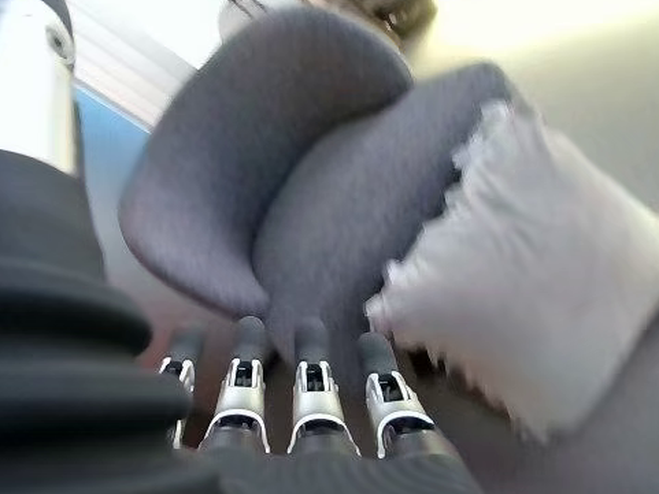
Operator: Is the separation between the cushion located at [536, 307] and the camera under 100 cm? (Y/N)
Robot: Y
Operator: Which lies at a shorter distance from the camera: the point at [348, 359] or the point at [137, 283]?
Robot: The closer one is the point at [348, 359].
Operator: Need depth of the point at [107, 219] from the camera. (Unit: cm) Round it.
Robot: The point at [107, 219] sits about 114 cm away.
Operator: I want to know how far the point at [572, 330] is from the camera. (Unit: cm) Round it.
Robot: Approximately 62 cm.
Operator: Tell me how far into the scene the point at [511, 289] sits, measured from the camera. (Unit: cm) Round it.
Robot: 60 cm or so.
